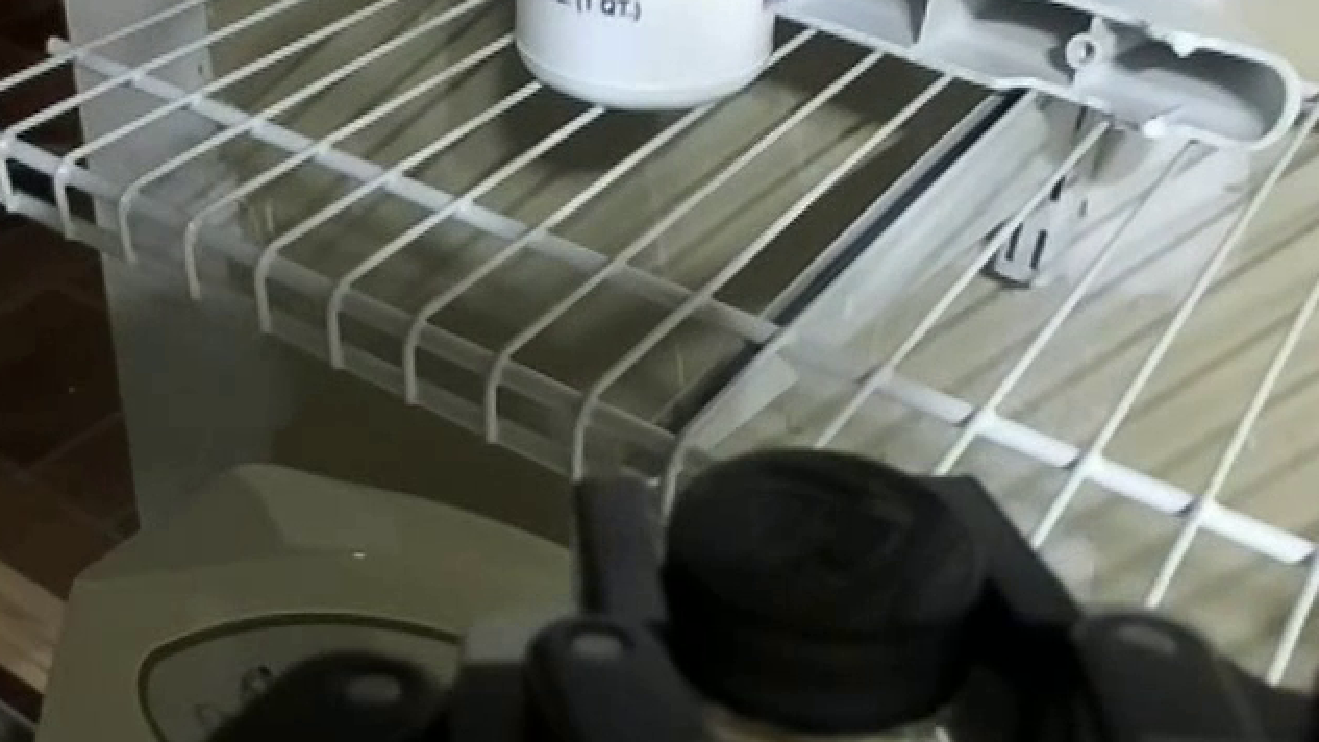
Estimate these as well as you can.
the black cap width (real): 2.8 cm
